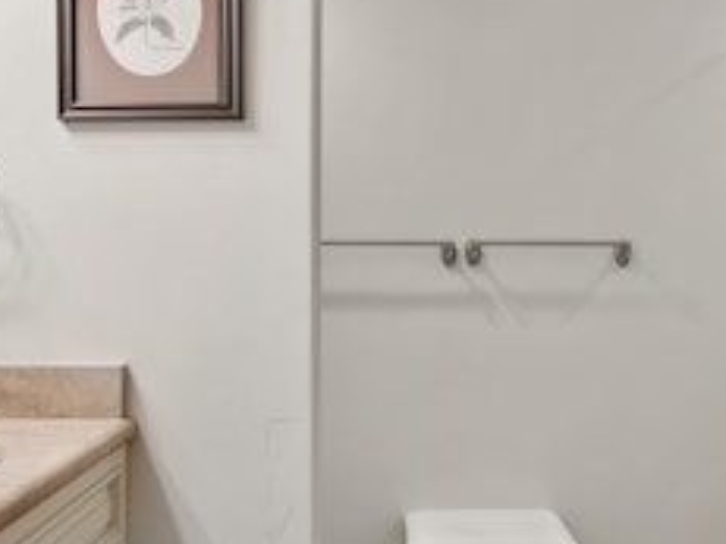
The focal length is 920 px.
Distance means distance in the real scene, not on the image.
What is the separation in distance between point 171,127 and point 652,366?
1.70 m

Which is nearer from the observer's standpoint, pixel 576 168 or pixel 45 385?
pixel 45 385

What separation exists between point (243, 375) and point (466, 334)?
1.16 meters

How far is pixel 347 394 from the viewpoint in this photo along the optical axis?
278cm

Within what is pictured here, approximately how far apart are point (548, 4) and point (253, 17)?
1.31 meters

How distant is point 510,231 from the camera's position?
2753 millimetres

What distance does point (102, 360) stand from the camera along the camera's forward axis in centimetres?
176

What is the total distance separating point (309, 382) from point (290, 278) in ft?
0.65

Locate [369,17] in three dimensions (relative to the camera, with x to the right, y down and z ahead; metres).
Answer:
(0.02, -0.77, 2.73)

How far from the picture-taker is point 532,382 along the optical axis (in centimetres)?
277

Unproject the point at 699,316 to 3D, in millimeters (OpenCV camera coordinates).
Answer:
(1023, 130, 2745)

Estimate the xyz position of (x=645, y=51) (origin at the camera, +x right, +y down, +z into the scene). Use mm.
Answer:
(862, -671, 2714)

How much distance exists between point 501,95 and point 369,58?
1.36 feet

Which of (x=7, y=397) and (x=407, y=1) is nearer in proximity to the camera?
(x=7, y=397)

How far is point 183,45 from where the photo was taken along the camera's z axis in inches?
67.4

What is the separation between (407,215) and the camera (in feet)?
9.04

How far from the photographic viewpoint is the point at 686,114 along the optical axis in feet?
8.92

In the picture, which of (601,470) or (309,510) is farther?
(601,470)

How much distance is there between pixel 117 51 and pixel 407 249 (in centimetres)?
124

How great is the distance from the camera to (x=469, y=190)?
275 cm

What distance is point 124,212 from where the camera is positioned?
1742mm
